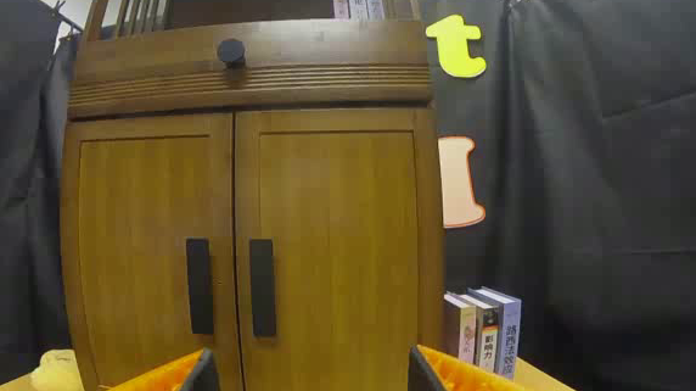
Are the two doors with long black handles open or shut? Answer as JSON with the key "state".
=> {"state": "shut"}
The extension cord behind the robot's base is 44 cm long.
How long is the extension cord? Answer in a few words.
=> 44 cm
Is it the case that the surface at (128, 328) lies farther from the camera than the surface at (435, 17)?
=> no
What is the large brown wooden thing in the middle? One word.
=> Cabinet
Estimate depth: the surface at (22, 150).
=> about 93.0cm
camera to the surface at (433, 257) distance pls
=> about 50.9cm
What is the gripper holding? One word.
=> Nothing
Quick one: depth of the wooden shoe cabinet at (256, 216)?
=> about 49.8cm
